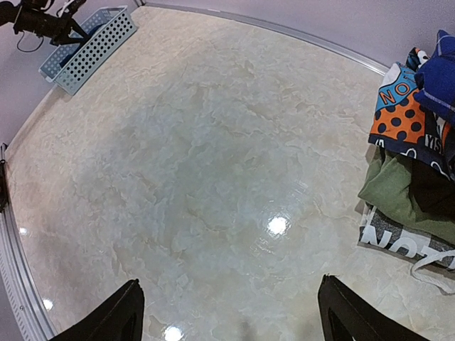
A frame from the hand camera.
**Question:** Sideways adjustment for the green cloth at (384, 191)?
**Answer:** Right: 0.160 metres

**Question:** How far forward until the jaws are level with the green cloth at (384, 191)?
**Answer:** Roughly 0.121 metres

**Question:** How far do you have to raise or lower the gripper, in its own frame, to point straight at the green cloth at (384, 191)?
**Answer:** Down: 0.023 metres

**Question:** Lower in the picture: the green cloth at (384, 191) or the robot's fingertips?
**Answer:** The robot's fingertips

